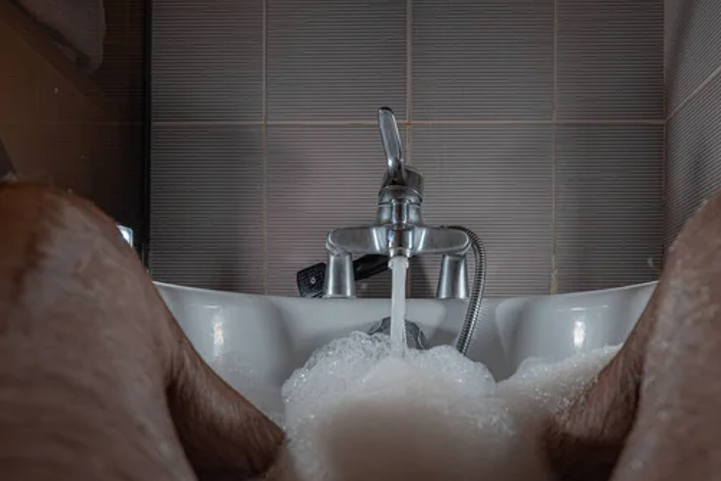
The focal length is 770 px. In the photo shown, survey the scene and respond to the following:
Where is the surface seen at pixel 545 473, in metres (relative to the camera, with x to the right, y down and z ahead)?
(0.12, 0.15, 0.50)

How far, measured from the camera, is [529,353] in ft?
3.13

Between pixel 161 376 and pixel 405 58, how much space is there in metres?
0.98

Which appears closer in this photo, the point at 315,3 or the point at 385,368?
the point at 385,368

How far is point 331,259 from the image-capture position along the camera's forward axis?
1.09 metres

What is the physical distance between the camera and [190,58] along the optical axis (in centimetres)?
127

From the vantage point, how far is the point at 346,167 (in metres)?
1.24

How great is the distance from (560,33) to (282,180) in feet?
1.66

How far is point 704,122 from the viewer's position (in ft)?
3.43

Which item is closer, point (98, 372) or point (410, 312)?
point (98, 372)

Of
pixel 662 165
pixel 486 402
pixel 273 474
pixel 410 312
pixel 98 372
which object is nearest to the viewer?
pixel 98 372

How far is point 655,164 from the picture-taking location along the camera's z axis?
1220 mm

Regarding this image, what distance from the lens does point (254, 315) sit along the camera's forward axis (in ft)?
3.13

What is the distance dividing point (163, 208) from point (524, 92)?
62 cm

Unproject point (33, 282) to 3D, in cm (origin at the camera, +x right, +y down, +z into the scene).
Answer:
(-12, 2, 29)

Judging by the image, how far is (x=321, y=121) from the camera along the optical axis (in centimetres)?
125

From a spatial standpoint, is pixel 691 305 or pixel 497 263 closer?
pixel 691 305

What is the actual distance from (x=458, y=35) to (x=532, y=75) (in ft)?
0.44

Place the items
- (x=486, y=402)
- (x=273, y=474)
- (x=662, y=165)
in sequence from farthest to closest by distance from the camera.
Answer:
1. (x=662, y=165)
2. (x=486, y=402)
3. (x=273, y=474)

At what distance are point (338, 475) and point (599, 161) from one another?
86cm

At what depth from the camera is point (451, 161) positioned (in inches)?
48.5

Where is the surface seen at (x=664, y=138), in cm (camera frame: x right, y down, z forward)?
(48, -16, 121)

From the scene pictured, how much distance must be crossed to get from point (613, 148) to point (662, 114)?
0.09 meters
